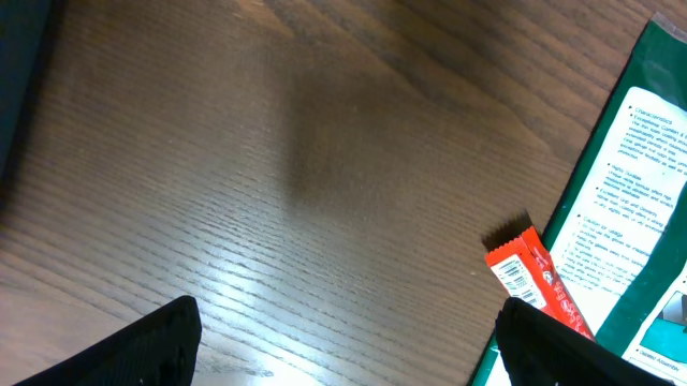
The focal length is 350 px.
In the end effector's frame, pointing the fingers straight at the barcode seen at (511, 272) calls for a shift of 9.2 centimeters right and 5.2 centimeters down.
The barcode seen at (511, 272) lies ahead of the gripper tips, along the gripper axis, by 8.3 centimeters.
